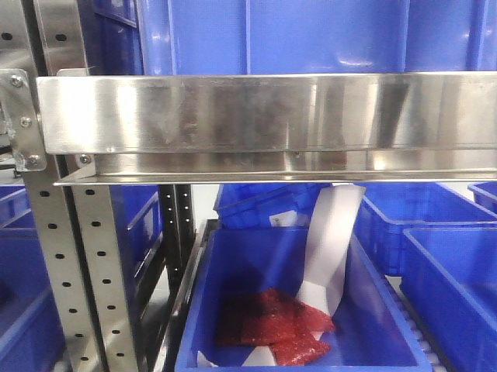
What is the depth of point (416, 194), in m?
1.416
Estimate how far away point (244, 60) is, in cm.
34.5
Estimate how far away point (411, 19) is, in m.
0.340
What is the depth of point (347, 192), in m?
0.941
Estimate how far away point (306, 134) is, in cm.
34.8
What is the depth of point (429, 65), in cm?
34.8
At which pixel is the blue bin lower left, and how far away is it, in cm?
(26, 303), 98.3 cm
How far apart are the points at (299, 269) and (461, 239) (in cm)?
42.2
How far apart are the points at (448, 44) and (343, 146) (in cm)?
13.0
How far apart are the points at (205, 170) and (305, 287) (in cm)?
67.3
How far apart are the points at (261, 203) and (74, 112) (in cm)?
67.3
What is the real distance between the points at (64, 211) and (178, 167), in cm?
23.2
